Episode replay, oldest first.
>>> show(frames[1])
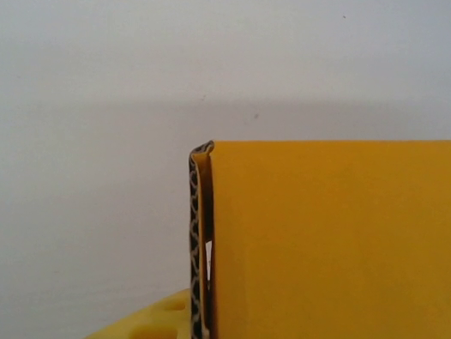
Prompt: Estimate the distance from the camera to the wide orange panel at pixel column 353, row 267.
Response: 6.4 cm

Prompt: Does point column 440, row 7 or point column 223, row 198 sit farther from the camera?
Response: point column 440, row 7

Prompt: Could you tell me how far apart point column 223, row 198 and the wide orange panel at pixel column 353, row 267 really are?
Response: 2.9 cm

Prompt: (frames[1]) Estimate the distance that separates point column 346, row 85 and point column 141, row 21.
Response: 16.6 cm

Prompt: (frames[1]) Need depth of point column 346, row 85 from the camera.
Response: 27.6 cm

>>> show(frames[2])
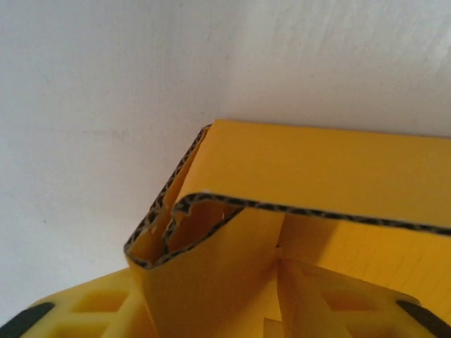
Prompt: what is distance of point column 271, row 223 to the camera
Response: 7.8 cm

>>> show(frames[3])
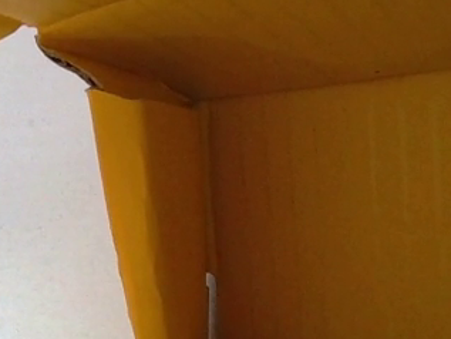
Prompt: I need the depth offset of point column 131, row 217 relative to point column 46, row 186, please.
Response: -6.1 cm

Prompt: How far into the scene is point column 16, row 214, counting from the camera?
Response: 13.5 cm

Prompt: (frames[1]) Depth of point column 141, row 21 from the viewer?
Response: 24.6 cm

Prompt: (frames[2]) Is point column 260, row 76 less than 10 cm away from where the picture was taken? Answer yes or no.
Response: yes

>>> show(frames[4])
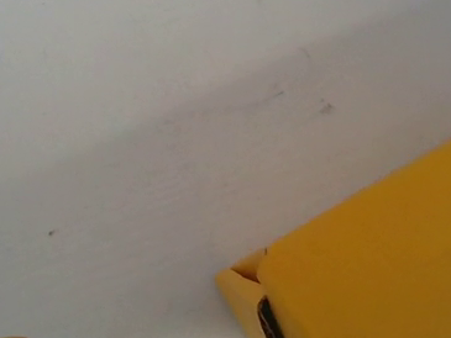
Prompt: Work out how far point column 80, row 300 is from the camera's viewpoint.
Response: 18.6 cm

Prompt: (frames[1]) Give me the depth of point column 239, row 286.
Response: 6.2 cm

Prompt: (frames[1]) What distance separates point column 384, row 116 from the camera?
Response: 27.1 cm

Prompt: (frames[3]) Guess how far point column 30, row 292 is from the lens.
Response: 13.3 cm

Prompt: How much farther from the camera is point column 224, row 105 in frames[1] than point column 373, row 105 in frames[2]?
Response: 16.8 cm

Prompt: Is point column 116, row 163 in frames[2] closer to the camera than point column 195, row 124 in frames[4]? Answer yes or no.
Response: yes

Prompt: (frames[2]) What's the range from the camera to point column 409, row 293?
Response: 9.7 cm

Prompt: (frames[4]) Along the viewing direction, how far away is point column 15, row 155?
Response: 19.8 cm

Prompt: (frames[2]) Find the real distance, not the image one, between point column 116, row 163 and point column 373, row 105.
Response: 7.8 cm

